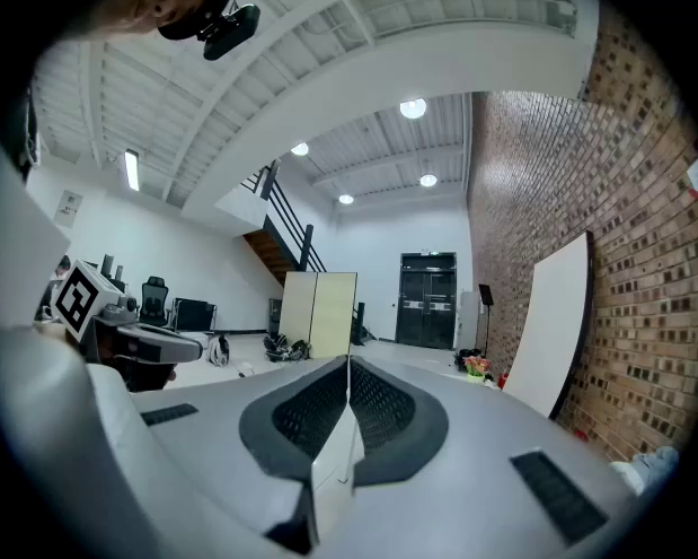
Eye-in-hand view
> Tell me which of the spot at (230, 226) and the spot at (363, 155) is more distant from the lens.
The spot at (363, 155)
> What's the distance from my viewpoint to the spot at (335, 119)?
Approximately 0.99 metres
> Is the camera closer to the spot at (456, 221) than to the spot at (254, 373)? Return a boolean.
False
> What distance is the spot at (253, 224) from the camera at?
Approximately 3.03 metres
> Let me know the depth of the spot at (202, 300).
Approximately 3.27 metres
> How far off is the spot at (254, 373) from the spot at (456, 221)?
Approximately 7.09 metres
